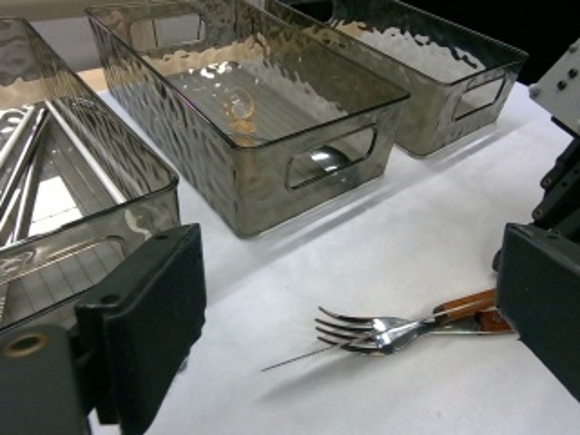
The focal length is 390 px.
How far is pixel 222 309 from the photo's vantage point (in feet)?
0.772

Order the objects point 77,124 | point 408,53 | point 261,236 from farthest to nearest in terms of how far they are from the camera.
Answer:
point 408,53 → point 77,124 → point 261,236

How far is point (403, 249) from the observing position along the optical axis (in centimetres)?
27.9

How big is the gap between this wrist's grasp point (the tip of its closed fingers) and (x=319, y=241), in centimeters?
16.8

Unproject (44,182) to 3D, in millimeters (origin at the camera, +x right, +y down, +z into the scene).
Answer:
(-180, -26, 301)

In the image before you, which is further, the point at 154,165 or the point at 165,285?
the point at 154,165

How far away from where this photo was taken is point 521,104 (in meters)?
0.470

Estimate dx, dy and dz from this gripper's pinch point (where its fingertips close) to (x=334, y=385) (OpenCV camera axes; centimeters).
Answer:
(0.5, 8.2, 9.4)

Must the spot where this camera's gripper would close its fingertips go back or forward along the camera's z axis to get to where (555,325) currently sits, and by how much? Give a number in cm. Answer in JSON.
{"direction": "back", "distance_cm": 3.9}

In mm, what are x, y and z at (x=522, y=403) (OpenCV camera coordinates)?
(127, 101, 203)

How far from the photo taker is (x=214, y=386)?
0.662ft

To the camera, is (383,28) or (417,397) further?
(383,28)

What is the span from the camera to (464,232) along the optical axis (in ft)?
0.972

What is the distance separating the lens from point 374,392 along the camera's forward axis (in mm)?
203

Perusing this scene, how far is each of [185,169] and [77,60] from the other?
239mm

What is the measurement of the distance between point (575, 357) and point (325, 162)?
0.926 ft

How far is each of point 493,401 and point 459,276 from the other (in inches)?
3.35

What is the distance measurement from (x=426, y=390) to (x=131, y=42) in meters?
0.404

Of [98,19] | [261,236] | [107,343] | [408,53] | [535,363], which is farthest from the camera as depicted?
[408,53]

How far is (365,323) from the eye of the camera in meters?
0.232

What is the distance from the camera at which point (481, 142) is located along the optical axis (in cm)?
39.7

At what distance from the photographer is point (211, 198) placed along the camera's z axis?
288 mm

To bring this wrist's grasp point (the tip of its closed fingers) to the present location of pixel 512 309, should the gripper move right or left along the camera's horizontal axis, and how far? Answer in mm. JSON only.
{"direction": "right", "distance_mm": 31}

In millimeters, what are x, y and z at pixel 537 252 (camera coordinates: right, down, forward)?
(51, 7, 77)

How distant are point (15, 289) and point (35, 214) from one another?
0.204 ft

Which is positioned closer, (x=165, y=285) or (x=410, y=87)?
(x=165, y=285)

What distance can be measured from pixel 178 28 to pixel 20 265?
0.335 meters
